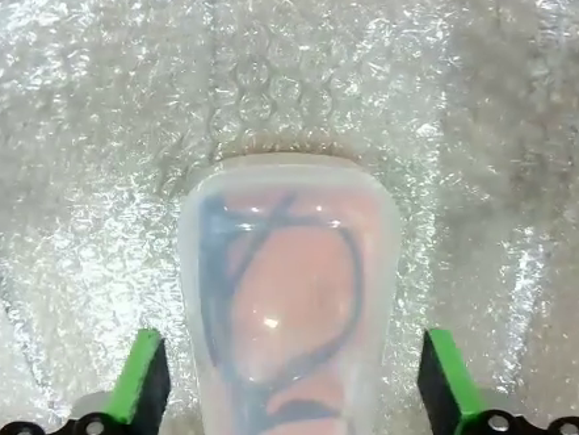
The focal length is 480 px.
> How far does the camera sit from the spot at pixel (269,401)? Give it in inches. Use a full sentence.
Looking through the camera, the spot at pixel (269,401) is about 5.9in away.
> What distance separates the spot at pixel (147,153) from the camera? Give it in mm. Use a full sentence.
Looking through the camera, the spot at pixel (147,153) is about 136mm away.
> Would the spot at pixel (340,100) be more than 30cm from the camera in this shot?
no
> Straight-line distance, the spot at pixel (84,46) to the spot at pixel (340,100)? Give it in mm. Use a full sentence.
Measured point to point, the spot at pixel (84,46) and the spot at pixel (340,100) are 75mm apart.
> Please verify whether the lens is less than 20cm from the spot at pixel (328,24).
yes
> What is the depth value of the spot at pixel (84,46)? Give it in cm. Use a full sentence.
The z-distance from the camera to the spot at pixel (84,46) is 12.1cm.
